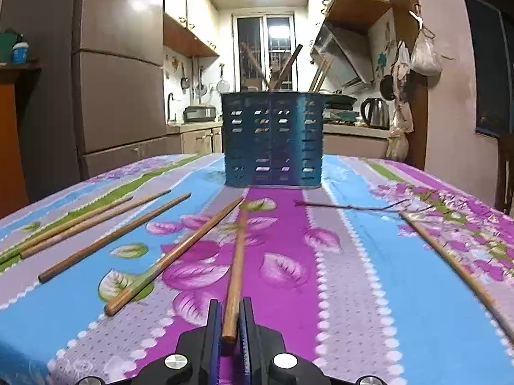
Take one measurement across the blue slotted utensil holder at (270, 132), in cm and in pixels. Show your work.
True span ≈ 14.4 cm
Opposite edges: (222, 138), (322, 140)
Apparent span = √((322 − 222)² + (140 − 138)²) = 100 px
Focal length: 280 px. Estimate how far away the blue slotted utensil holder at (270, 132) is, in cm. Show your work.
Depth = focal length × true span ÷ apparent span = 280 × 14.4 ÷ 100 = 40.3 cm
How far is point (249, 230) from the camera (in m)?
0.254
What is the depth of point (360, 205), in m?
0.312
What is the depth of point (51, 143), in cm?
81.1
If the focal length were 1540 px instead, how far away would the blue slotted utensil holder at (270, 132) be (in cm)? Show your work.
Depth = focal length × true span ÷ apparent span = 1540 × 14.4 ÷ 100 = 221.8 cm
